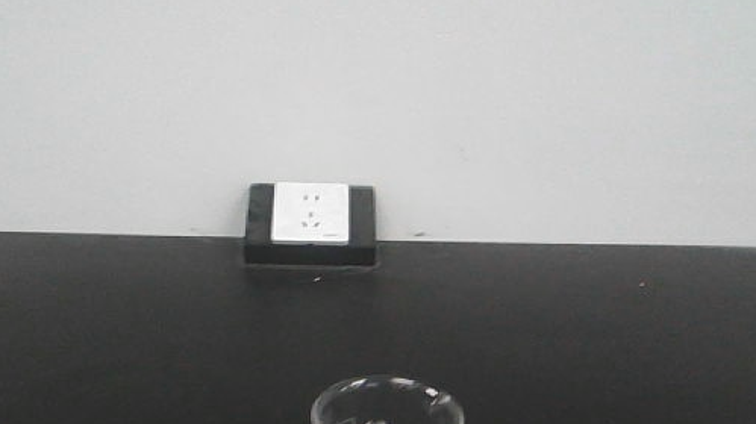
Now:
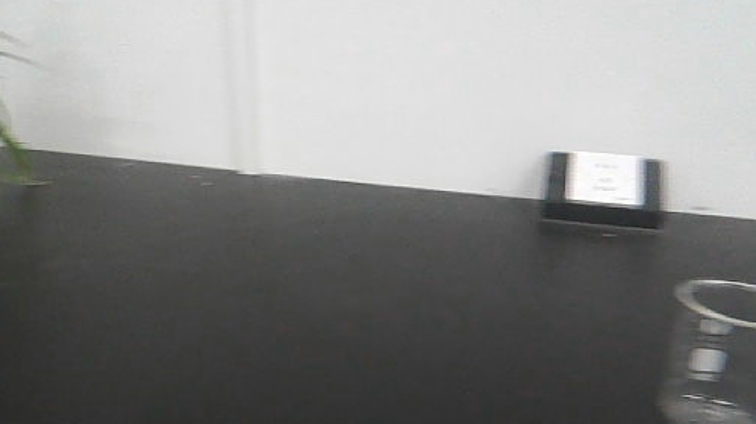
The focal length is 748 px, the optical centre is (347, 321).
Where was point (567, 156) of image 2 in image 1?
[271, 188]
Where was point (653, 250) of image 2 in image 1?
[362, 295]
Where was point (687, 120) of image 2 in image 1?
[391, 141]
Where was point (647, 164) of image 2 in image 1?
[354, 193]
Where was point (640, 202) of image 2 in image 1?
[346, 238]
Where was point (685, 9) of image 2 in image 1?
[370, 17]
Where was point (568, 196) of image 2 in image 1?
[272, 235]
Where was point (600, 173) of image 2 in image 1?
[305, 206]
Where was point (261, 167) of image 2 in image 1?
out of view
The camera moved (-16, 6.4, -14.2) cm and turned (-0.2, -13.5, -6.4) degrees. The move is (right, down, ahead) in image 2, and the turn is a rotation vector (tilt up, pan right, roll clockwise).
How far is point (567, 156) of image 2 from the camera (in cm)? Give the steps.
In image 1: (271, 188)
Lens distortion: small
Without the rotation = (271, 188) rotated by (0.2, 13.5, 6.4) degrees = (463, 187)
Disparity in x = 463 - 567 = -104 px
Pixels from centre = 463 - 347 = 116 px
Depth = (focal length * move right - pixels from centre * move ahead) / disparity = (748 * (-16) - 116 * (-14.2)) / (-104) = (-11968 - (-1647.2)) / (-104) = -10320.8 / (-104) = 99.2 cm
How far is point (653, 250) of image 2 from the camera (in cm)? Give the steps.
In image 1: (362, 295)
Lens distortion: small
Without the rotation = (362, 295) rotated by (0.2, 13.5, 6.4) degrees = (545, 303)
Disparity in x = 545 - 653 = -108 px
Pixels from centre = 545 - 347 = 198 px
Depth = (focal length * move right - pixels from centre * move ahead) / disparity = (748 * (-16) - 198 * (-14.2)) / (-108) = (-11968 - (-2811.6)) / (-108) = -9156.4 / (-108) = 84.8 cm
